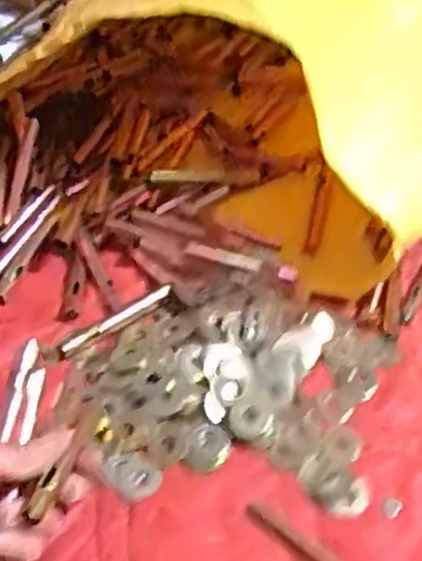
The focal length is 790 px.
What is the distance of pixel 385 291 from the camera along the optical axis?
0.558 m

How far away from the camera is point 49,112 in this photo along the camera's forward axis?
66.6 centimetres

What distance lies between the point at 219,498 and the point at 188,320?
0.129m

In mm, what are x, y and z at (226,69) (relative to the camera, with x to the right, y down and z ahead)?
(15, -194, 732)

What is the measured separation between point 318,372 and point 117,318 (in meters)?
0.140

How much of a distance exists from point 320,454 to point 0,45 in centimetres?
54.2

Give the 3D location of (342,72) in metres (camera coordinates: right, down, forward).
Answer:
(0.093, -0.147, 0.555)

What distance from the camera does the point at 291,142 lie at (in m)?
0.641

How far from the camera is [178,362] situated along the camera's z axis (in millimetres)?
509

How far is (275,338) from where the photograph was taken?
52.2 cm

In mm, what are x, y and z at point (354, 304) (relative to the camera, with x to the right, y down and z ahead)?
(102, 17, 551)

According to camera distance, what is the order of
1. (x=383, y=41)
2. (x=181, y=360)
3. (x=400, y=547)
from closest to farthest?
(x=400, y=547) → (x=181, y=360) → (x=383, y=41)

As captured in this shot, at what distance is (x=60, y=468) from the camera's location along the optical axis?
0.415 metres

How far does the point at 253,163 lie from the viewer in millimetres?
628

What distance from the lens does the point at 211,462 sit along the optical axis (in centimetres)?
46.8

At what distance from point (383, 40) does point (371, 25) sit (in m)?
0.016

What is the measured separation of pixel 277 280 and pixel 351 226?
0.074 meters

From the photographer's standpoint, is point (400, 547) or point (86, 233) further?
point (86, 233)

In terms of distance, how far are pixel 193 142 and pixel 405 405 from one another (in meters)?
0.291

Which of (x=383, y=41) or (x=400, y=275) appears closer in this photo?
(x=400, y=275)

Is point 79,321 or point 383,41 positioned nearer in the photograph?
point 79,321

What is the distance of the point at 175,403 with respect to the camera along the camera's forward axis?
490 millimetres

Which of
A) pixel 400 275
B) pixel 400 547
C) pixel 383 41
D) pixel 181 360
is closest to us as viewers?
pixel 400 547
